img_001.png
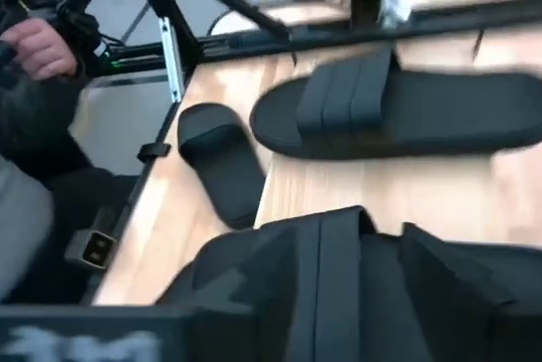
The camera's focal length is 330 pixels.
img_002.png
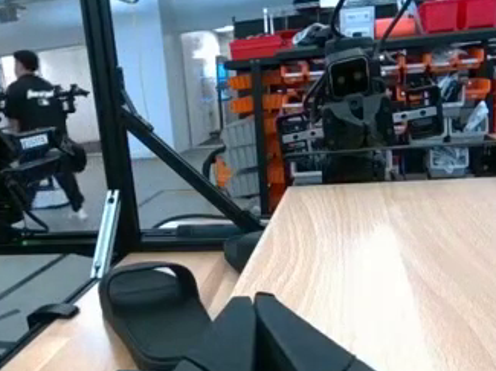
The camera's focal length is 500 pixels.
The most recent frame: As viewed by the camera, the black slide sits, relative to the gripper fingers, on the left.
